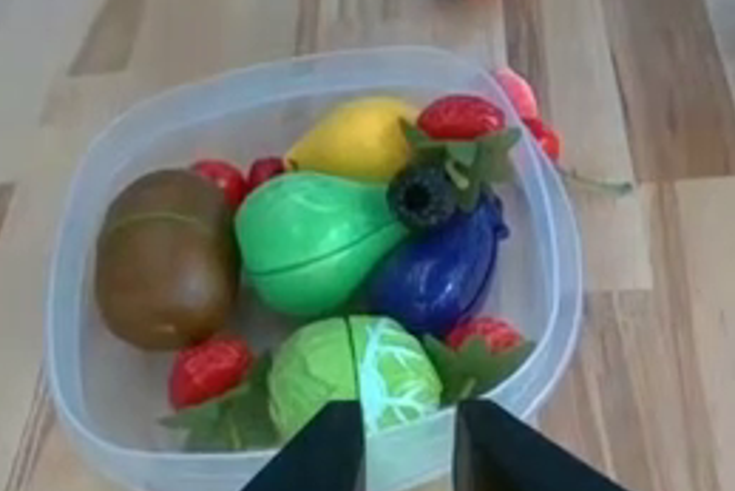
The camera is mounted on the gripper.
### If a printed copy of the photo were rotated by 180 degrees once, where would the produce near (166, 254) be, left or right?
right

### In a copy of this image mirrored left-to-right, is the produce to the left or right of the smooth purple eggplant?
right

